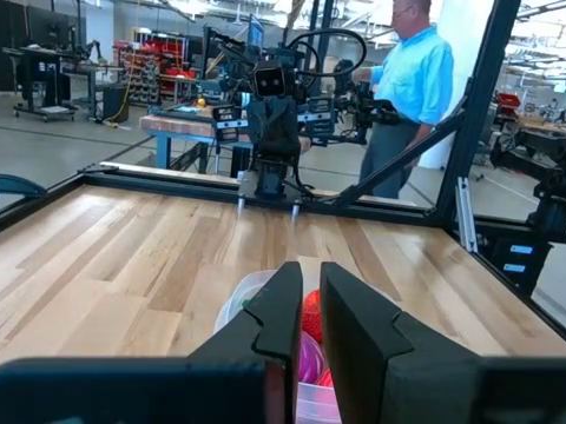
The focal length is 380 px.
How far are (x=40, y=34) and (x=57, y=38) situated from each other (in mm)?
180

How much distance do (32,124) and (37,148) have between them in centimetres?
104.1

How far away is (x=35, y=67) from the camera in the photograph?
434.0cm

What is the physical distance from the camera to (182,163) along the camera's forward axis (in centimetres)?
192.9

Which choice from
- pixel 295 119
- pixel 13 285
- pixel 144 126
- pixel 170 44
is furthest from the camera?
pixel 170 44

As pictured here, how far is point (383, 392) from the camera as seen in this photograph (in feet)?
0.197

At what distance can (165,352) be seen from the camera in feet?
1.147

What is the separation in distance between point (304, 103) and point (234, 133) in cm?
17.2

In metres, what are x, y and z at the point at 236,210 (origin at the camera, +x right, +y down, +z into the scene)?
(-0.088, -0.003, 0.723)

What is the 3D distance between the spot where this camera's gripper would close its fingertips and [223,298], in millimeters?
352

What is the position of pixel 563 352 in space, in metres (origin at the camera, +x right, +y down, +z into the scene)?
(0.328, 0.165, 0.441)

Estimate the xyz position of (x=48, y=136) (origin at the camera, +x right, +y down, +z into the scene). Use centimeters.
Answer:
(-239.9, -77.9, 388.3)

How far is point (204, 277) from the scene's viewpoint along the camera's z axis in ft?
1.576

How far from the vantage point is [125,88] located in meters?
4.370

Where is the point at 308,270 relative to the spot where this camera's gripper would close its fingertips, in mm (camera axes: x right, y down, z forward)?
(26, 63, 433)

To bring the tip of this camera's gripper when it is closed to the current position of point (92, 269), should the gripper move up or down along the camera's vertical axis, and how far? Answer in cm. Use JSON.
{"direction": "down", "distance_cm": 5.0}

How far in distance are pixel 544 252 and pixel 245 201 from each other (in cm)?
65.3

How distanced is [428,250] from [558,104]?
4316 mm

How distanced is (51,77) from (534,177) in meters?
5.057

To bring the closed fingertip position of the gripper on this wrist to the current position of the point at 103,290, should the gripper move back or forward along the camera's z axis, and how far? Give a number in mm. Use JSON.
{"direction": "forward", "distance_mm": 318}

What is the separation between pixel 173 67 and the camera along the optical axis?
4327mm

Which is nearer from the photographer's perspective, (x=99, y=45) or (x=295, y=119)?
(x=295, y=119)

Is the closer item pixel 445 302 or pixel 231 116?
pixel 445 302

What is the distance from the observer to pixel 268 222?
2.278 ft

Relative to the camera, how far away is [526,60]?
3.947m

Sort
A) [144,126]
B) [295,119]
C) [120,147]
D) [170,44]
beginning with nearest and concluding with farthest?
[295,119] → [144,126] → [120,147] → [170,44]
